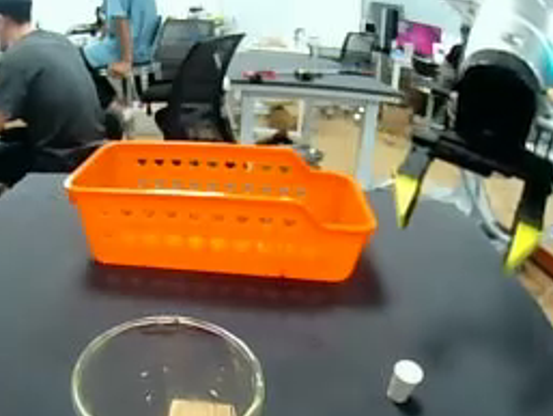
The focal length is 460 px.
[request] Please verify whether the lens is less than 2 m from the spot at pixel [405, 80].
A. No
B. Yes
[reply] A. No
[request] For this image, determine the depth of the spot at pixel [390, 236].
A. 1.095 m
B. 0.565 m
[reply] B. 0.565 m
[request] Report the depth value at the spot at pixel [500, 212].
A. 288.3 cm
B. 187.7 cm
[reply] A. 288.3 cm
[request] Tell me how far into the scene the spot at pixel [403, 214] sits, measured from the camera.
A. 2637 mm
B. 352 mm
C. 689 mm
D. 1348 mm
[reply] B. 352 mm
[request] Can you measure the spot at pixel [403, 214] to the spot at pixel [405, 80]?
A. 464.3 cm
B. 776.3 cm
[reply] A. 464.3 cm
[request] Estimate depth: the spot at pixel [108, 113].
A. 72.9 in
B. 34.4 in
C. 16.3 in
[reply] A. 72.9 in
